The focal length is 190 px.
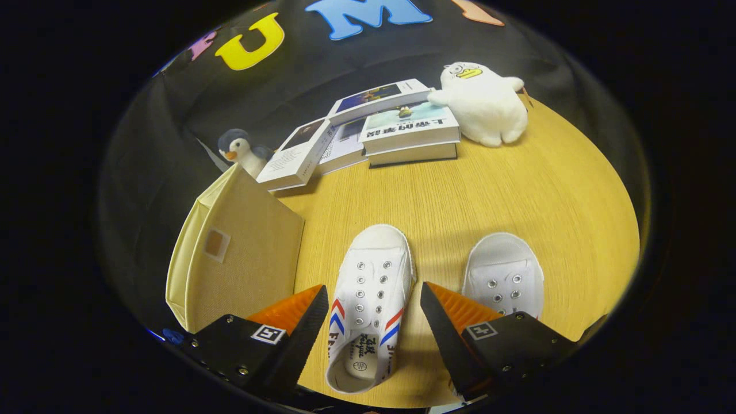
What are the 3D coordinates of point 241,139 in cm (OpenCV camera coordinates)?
(-35.4, -22.9, 37.4)

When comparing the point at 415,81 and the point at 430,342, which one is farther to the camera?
the point at 415,81

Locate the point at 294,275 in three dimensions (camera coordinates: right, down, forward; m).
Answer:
(-0.134, 0.116, 0.280)

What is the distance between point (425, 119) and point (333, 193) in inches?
9.26

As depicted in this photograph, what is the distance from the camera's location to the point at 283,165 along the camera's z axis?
375 millimetres

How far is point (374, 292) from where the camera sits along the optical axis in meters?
0.173

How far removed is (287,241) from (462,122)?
388 millimetres

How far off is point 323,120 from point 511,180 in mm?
509

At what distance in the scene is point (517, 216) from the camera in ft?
0.645

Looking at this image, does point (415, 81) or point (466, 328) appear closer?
point (466, 328)

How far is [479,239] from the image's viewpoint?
0.674 ft

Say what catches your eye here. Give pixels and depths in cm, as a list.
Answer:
- table [517, 190]: 21.6 cm

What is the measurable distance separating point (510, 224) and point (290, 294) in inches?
13.45

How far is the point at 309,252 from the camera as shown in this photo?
300 millimetres

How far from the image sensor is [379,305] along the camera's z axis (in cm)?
16.4

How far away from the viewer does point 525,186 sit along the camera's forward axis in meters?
0.213

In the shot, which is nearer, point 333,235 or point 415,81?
point 333,235

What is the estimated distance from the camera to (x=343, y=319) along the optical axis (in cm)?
16.6
